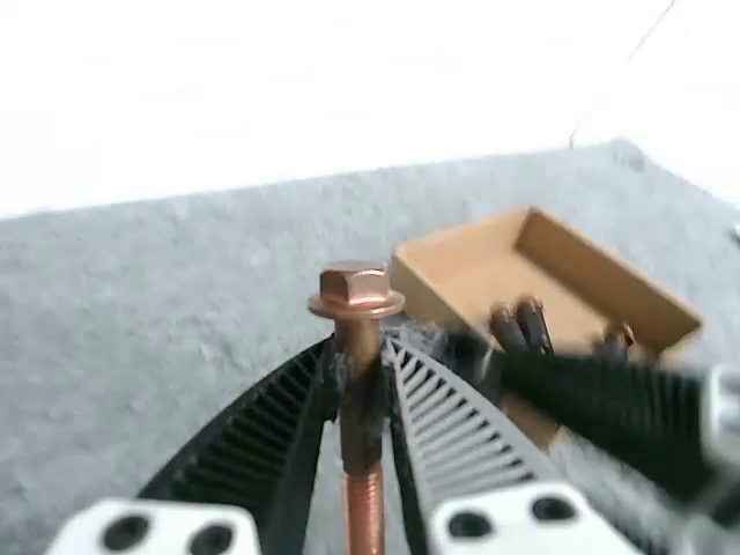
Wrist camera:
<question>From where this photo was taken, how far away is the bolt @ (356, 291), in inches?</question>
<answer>4.5 in.</answer>
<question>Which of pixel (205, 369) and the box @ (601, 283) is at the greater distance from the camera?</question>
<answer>The box @ (601, 283).</answer>
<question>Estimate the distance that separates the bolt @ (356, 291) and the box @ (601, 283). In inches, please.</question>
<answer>13.2 in.</answer>
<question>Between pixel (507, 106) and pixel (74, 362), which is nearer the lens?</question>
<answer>Pixel (74, 362).</answer>
